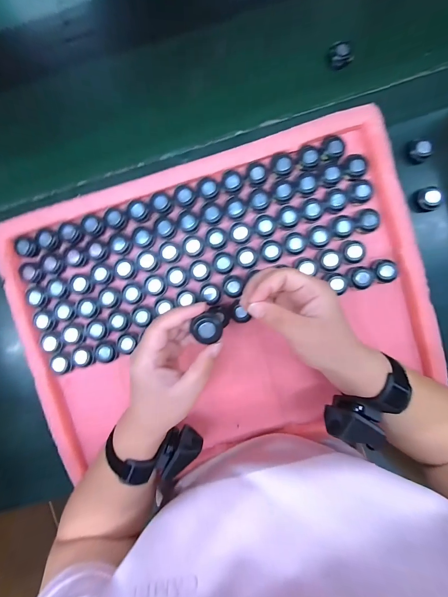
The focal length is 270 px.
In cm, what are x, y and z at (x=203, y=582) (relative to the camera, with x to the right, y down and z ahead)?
(-1.6, 21.8, 20.9)

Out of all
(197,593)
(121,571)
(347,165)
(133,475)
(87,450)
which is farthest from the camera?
(87,450)

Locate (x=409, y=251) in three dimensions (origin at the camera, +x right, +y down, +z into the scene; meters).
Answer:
(0.223, -0.057, 0.326)

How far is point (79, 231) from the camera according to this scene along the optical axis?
0.329 m

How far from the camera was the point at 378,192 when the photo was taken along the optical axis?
330 millimetres

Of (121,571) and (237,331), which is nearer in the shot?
(121,571)

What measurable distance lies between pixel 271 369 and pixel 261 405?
0.164ft

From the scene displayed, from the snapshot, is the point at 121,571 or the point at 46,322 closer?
the point at 121,571

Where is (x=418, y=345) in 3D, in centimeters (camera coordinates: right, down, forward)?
(24.3, 5.8, 34.2)

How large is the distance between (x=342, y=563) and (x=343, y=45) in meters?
0.543

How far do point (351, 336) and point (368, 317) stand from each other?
0.423 ft

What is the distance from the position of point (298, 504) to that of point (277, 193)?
1.060 feet

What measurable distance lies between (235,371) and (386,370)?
174 millimetres

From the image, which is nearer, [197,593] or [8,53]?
[197,593]

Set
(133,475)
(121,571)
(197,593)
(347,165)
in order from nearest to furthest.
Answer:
(197,593), (121,571), (133,475), (347,165)

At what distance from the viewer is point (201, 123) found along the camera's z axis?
0.426m

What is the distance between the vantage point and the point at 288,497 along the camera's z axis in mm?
251

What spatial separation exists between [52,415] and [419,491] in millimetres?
402

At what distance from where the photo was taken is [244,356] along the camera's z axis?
35.6 cm

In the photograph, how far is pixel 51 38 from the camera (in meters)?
0.373

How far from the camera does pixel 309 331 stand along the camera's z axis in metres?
0.235

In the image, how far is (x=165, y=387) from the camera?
0.747 feet

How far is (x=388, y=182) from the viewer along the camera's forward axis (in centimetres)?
32.3
